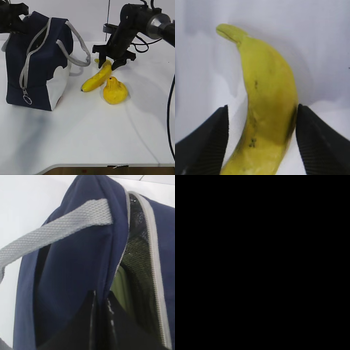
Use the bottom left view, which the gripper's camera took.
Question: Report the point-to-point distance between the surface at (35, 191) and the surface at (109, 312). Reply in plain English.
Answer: Straight-line distance, the surface at (35, 191) to the surface at (109, 312): 33.0 centimeters.

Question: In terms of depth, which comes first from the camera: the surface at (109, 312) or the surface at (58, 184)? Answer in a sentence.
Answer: Looking at the surface at (109, 312) and the surface at (58, 184), the camera sits closer to the surface at (109, 312).

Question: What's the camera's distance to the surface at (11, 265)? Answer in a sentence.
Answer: In camera coordinates, the surface at (11, 265) has a depth of 29.3 centimeters.

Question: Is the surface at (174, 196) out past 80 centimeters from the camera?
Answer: No

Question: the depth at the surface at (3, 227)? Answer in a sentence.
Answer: The surface at (3, 227) has a depth from the camera of 31.0 centimeters.

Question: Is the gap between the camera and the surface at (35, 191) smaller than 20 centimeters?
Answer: No

